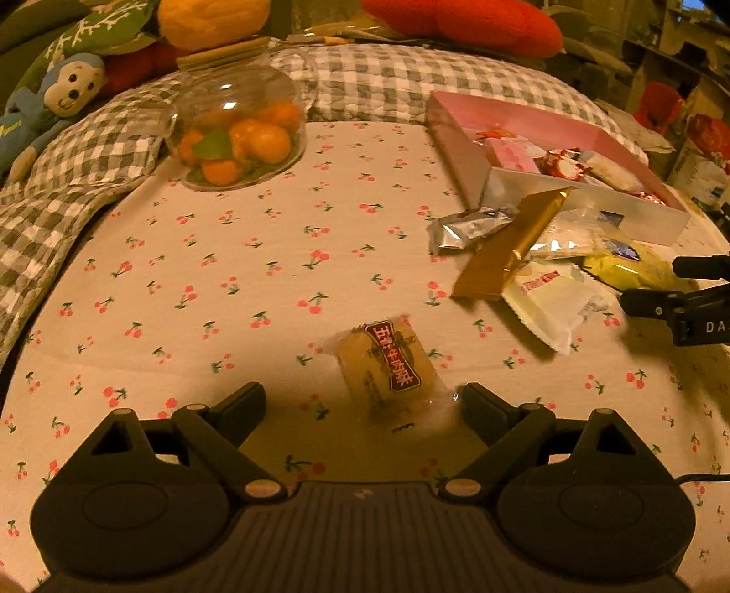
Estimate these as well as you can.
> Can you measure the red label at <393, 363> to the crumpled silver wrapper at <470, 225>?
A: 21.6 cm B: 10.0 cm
B: 10.0 cm
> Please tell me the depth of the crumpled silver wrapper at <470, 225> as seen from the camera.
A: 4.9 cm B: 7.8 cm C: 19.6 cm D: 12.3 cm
C: 19.6 cm
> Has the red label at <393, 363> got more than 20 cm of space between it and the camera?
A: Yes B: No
B: No
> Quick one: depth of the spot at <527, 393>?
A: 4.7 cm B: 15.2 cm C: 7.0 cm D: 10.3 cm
B: 15.2 cm
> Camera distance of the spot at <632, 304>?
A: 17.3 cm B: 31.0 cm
A: 17.3 cm
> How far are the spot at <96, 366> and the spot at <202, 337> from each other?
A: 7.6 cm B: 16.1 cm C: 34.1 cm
A: 7.6 cm
